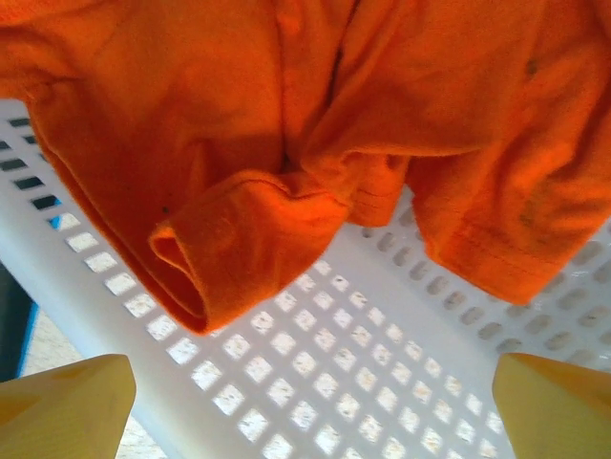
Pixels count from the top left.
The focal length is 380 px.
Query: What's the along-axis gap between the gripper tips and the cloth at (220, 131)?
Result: About 2.6 in.
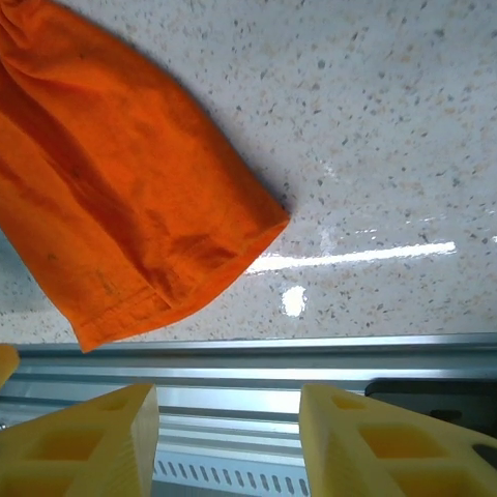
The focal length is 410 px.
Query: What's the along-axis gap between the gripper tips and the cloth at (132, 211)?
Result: About 7.0 in.
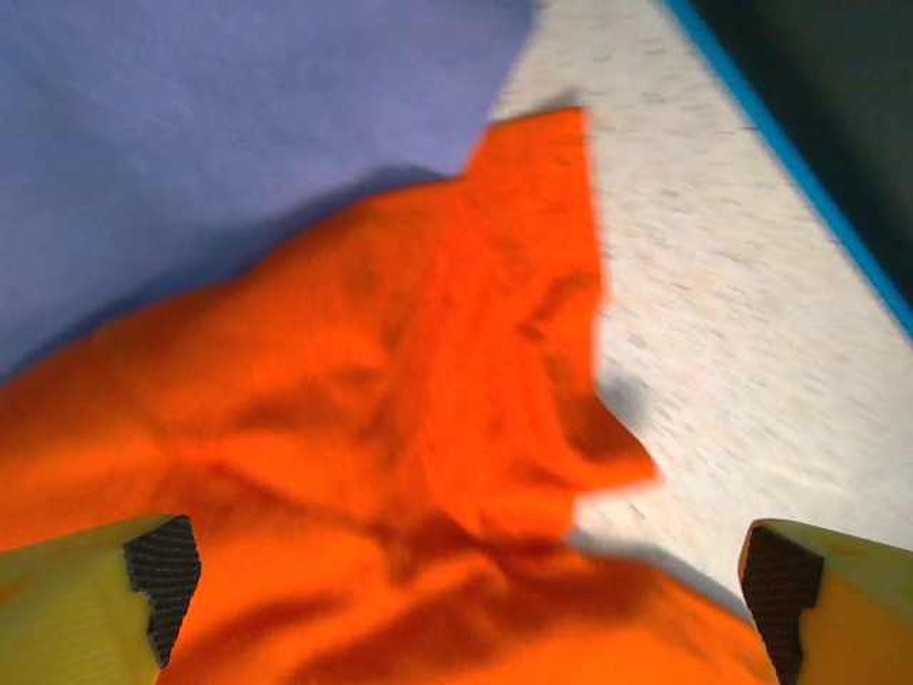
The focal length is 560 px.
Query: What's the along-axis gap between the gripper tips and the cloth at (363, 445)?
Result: About 2.6 in.
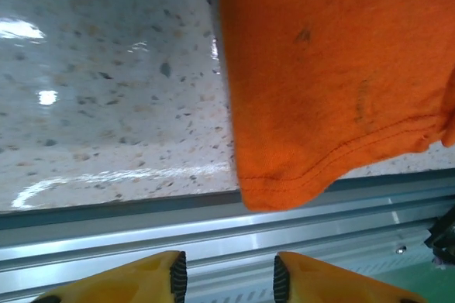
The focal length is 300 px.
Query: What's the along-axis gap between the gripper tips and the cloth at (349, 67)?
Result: About 2.0 in.
